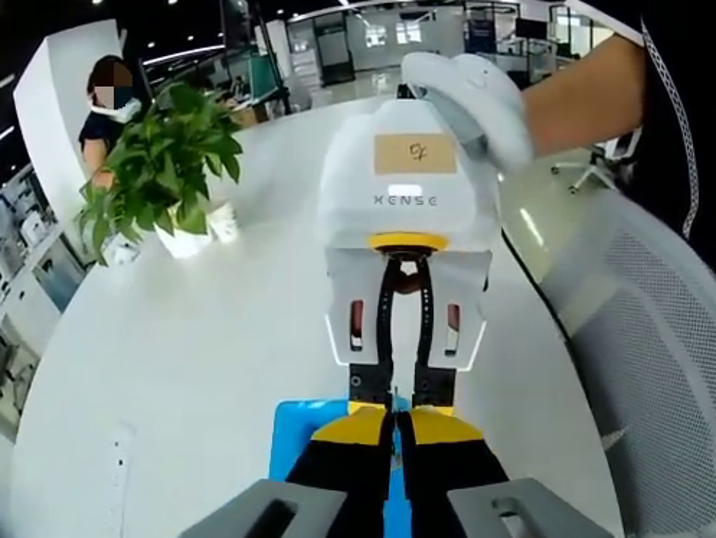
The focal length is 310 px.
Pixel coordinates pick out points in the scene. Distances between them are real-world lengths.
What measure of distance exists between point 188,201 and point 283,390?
0.36m

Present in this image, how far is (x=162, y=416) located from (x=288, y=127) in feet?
4.16

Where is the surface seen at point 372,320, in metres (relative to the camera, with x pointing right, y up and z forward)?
(0.007, -0.027, 0.156)

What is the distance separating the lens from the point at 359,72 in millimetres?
4755

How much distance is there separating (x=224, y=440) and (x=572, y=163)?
8.982 ft

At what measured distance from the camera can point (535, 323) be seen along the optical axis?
12.26 inches

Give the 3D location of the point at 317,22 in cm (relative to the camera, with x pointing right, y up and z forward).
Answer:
(-89.5, 442.6, 414.9)

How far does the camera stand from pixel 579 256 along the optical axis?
11.81 inches

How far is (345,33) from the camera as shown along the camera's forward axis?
4287 mm

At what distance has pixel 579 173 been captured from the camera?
187.2 cm

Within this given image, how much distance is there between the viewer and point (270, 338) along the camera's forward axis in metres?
0.39

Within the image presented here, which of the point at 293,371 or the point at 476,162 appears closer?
the point at 476,162

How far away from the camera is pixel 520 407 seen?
247mm

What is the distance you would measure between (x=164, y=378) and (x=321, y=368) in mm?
253

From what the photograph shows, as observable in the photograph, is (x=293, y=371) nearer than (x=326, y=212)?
No

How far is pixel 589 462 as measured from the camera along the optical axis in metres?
0.18

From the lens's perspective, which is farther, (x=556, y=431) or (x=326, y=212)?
(x=556, y=431)

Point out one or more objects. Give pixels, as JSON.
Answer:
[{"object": "white mesh chair", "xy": [693, 359]}]
